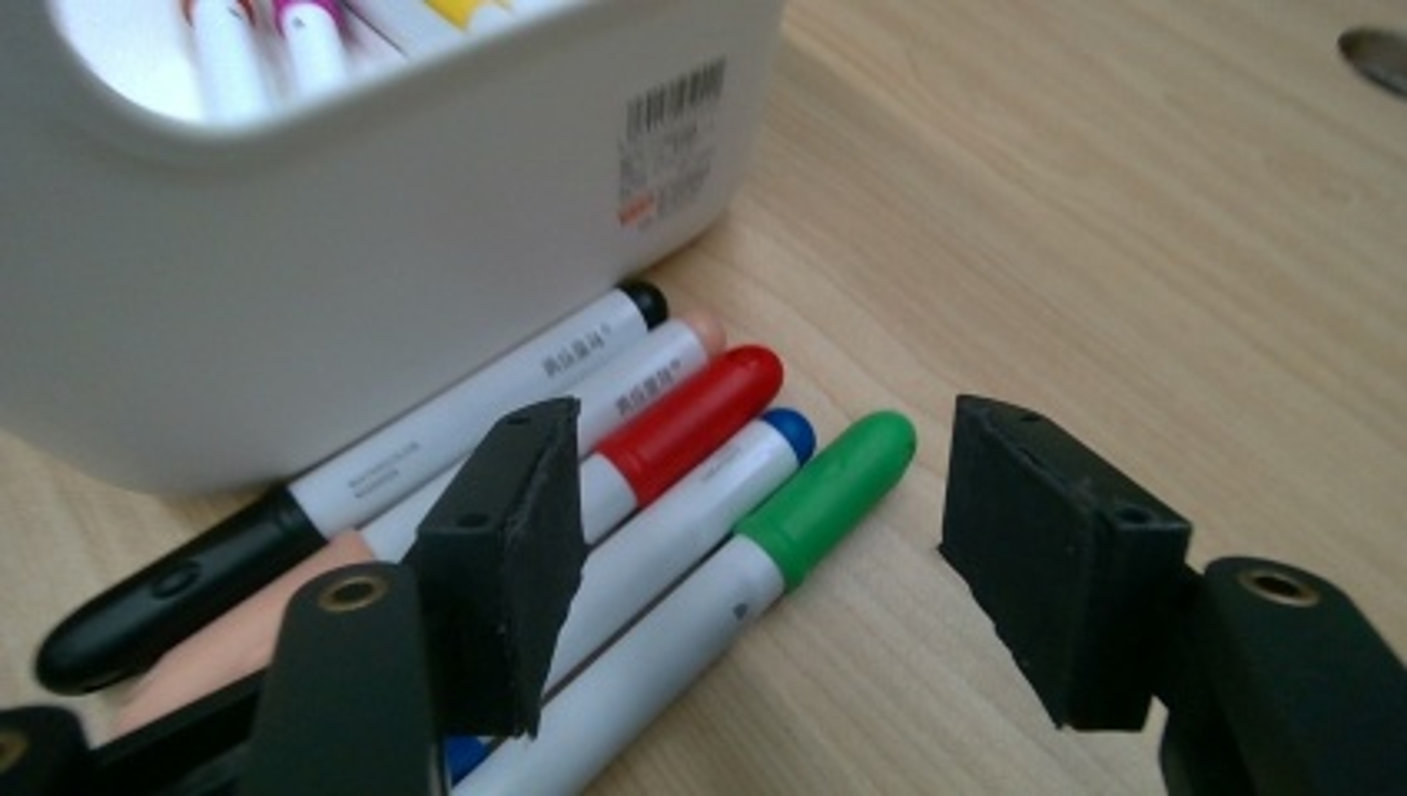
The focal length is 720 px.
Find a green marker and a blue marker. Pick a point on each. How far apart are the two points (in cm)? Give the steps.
Green marker: at (781, 532), depth ≈ 14.2 cm
Blue marker: at (705, 499), depth ≈ 14.6 cm
Difference across the image ≈ 1.6 cm
Depth difference = 14.6 - 14.2 = 0.4 cm
Distance = √(difference across the image² + depth difference²) = √(1.6² + 0.4²) = 1.6 cm
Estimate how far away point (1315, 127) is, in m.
0.250
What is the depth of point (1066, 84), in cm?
25.1
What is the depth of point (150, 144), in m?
0.079
